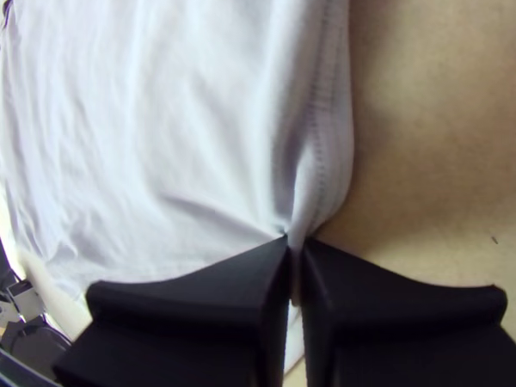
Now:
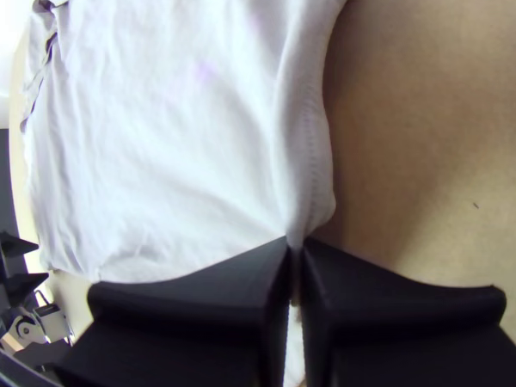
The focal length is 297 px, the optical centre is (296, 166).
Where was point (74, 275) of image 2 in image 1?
[34, 256]
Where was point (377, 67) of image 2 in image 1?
[380, 35]
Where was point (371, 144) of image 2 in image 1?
[364, 145]
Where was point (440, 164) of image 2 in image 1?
[457, 183]
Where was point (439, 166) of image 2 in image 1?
[455, 185]
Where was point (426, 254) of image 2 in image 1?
hidden
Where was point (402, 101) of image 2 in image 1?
[412, 88]
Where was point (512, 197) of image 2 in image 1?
out of view
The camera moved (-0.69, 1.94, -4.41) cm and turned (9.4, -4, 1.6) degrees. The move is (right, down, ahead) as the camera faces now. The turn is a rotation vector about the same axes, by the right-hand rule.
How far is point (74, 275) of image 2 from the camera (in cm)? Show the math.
Match in image 1: (34, 256)
Lens distortion: too large to triangulate
Depth: about 31.5 cm
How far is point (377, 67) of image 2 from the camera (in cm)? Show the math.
Match in image 1: (380, 35)
Lens distortion: too large to triangulate
Depth: about 13.8 cm
